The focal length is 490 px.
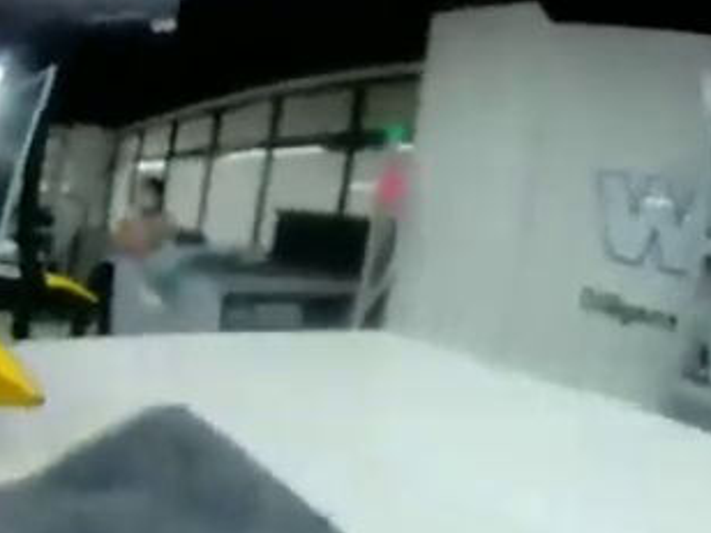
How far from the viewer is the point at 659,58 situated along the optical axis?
103.05 inches

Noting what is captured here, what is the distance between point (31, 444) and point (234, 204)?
4.934 meters

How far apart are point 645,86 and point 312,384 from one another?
316.9 centimetres

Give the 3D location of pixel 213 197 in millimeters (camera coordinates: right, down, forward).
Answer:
(-1549, -802, 5248)

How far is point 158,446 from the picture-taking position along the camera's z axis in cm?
20.1

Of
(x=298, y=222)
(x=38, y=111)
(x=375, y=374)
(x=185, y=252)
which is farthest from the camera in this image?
(x=298, y=222)

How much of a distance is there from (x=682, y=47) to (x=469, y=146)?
69.16 inches

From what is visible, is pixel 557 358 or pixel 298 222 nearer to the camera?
pixel 557 358

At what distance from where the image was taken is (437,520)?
1.053 ft

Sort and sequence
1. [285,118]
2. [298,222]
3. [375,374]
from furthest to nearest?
[285,118] → [298,222] → [375,374]

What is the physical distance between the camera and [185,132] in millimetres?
5560

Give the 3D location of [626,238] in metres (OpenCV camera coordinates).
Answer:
(1.636, -0.229, 2.648)

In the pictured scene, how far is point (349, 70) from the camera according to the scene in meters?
4.370

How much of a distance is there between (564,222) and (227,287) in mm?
2083

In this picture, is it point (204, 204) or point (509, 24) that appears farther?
point (204, 204)

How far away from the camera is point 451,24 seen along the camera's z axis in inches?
135.18

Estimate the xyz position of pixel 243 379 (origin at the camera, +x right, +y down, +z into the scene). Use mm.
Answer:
(-144, 144, 606)

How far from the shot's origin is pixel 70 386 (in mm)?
452

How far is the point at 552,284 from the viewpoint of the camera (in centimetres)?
292.2

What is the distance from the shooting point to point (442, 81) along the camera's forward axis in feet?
11.390

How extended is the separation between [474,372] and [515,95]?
2.818m

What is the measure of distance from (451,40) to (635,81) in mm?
1395

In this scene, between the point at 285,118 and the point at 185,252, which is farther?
the point at 285,118
